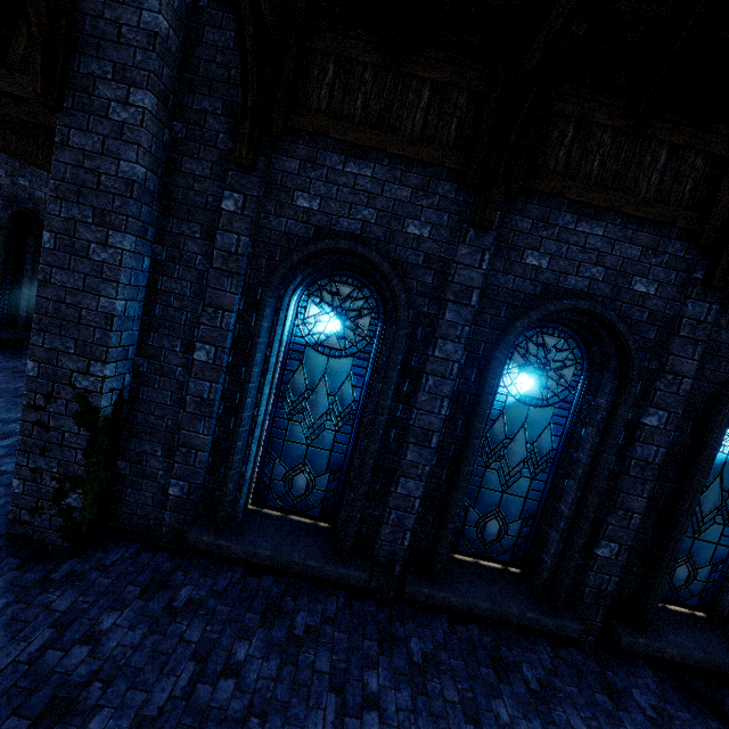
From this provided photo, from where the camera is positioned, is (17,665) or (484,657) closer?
(17,665)

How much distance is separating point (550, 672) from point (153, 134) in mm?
8297

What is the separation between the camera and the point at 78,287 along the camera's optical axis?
14.0ft

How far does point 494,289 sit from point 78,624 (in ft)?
20.0

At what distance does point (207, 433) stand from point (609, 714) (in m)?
6.07

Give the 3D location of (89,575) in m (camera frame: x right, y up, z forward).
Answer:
(-3.41, -2.62, 4.52)

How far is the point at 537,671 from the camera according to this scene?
474cm

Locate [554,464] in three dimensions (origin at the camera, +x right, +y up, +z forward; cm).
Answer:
(281, -148, 540)

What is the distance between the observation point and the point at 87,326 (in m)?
4.33

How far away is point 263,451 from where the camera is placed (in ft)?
17.8

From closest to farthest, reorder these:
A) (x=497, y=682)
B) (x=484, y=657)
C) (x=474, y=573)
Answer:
1. (x=497, y=682)
2. (x=484, y=657)
3. (x=474, y=573)

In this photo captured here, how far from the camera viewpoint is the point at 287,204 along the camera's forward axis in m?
4.60

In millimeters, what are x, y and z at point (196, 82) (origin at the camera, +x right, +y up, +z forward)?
(-2042, 3426, 4430)

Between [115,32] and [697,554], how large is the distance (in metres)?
10.2

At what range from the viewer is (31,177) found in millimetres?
11523

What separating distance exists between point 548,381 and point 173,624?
5.65 metres

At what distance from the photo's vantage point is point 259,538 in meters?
5.00

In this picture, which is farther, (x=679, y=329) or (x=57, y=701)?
(x=679, y=329)

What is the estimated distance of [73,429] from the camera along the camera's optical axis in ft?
14.8

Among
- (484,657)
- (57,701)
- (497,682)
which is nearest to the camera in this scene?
(57,701)

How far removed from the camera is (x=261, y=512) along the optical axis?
5488 millimetres

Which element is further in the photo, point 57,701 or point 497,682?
point 497,682

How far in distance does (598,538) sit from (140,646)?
5808 millimetres
